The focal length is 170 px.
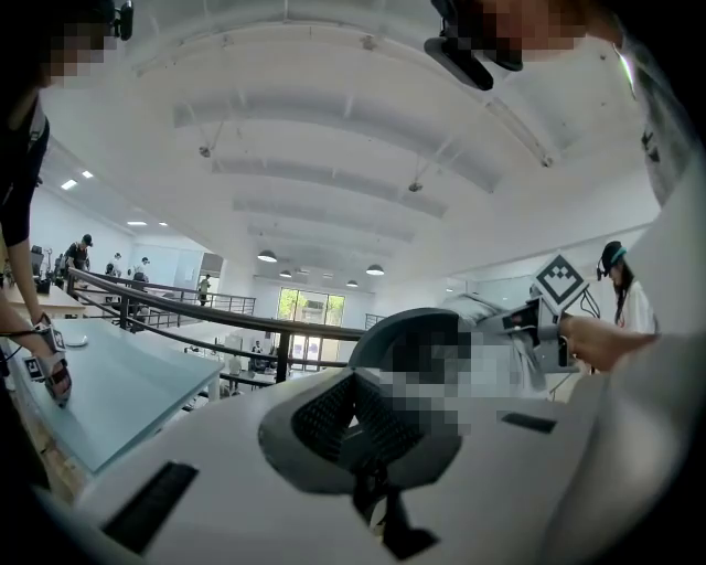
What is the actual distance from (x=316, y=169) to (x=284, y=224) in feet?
7.676

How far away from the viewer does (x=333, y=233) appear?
5.235 meters

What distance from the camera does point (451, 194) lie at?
3.063 m

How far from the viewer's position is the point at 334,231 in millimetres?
5123

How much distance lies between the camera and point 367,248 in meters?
5.927

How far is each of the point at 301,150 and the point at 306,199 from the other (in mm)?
1425

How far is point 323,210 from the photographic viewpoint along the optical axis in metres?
4.351

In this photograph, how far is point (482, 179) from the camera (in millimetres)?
2383

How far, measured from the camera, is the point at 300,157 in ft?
9.016

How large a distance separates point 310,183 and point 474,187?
139.27 inches

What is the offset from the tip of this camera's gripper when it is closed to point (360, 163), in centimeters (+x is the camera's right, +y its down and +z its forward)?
(12.1, -237.7, 270.4)

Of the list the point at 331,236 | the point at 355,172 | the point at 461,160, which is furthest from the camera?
the point at 331,236

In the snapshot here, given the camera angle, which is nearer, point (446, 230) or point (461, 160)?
point (461, 160)

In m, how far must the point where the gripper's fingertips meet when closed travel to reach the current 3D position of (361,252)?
5.989

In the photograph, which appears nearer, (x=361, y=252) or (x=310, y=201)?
(x=310, y=201)

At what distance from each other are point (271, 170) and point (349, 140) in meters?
1.860

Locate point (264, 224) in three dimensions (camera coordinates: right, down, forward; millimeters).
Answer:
(-2902, -1921, 4861)

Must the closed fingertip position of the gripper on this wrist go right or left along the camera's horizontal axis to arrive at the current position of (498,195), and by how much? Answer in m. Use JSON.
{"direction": "right", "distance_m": 2.785}

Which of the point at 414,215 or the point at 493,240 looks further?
the point at 414,215

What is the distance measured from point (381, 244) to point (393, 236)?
736 mm

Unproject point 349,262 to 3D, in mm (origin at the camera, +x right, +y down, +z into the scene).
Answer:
(-182, -889, 6820)

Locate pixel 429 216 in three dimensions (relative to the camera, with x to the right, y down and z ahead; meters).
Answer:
(1.998, -1.755, 3.972)

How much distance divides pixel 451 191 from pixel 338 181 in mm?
2475

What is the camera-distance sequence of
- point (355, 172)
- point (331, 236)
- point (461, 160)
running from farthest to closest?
point (331, 236) > point (355, 172) > point (461, 160)

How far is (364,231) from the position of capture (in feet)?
15.854

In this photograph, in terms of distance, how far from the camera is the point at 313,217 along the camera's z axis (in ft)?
14.620
